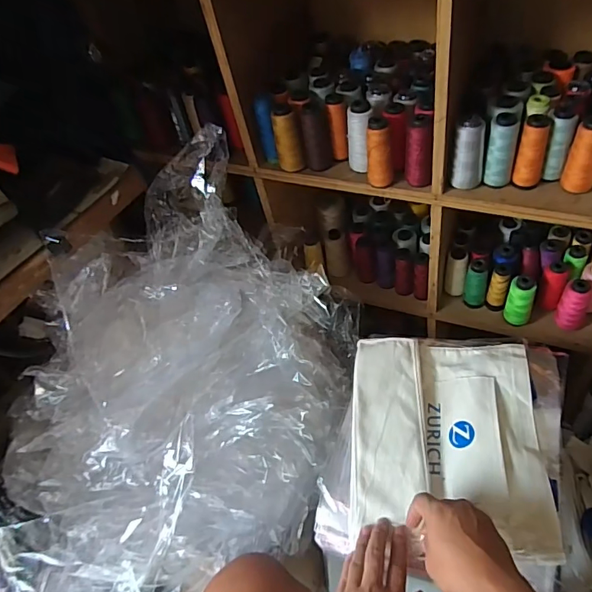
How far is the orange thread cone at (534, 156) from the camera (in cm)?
70.1
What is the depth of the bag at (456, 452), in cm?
61.7
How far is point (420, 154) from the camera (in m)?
0.701
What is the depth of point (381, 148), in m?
0.717
